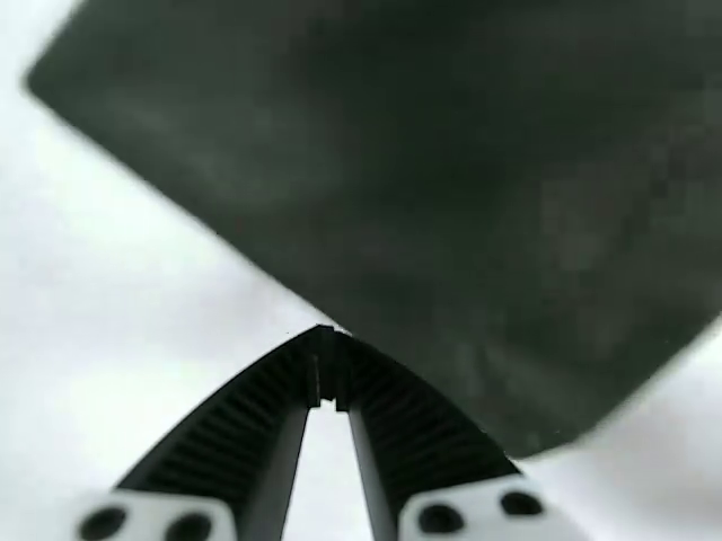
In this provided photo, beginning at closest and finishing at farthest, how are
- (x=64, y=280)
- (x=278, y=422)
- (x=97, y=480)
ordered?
(x=278, y=422)
(x=64, y=280)
(x=97, y=480)

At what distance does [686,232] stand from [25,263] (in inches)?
7.43

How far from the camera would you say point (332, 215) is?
0.140m

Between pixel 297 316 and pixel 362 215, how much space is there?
0.039 metres

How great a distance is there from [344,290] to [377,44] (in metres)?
0.066

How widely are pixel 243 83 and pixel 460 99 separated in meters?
0.054

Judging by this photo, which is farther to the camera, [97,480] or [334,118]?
[97,480]

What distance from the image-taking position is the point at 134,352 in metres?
0.163

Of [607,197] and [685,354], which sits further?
[685,354]

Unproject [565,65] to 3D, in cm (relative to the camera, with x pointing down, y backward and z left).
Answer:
(-5.0, -12.4, -5.0)

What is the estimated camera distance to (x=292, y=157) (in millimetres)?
134

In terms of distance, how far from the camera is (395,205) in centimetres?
13.9

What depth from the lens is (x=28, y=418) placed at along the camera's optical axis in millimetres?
176

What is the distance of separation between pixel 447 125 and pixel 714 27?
66 mm

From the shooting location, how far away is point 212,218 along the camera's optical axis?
0.142 meters

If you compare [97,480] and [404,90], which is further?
[97,480]

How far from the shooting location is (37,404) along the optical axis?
173 mm

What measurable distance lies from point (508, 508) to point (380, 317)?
81mm

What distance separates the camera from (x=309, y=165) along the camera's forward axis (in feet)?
0.444

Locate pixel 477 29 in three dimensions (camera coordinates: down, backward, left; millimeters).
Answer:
(-57, -121, -28)

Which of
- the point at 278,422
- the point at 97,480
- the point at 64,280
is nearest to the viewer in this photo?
the point at 278,422

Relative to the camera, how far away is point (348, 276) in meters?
0.148

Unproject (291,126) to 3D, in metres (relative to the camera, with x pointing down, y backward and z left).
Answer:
(-0.037, -0.131, 0.018)
